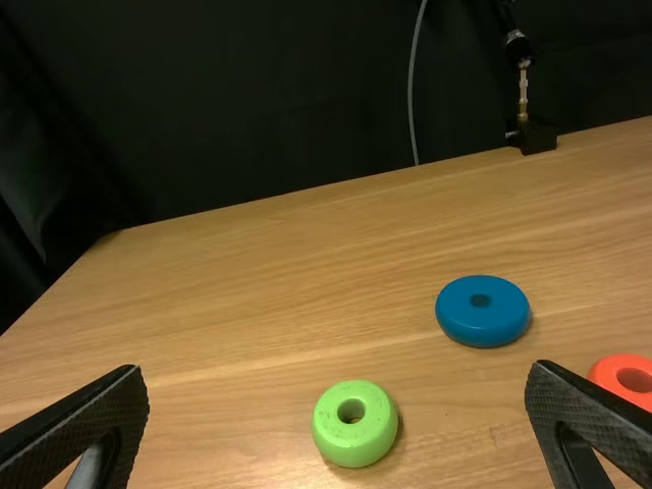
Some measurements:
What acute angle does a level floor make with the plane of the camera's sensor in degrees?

61 degrees

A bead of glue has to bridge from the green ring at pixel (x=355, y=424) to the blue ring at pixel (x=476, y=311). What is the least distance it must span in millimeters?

71 mm

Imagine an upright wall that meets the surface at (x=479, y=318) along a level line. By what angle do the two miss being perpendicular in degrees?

3 degrees

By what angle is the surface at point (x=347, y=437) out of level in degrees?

4 degrees

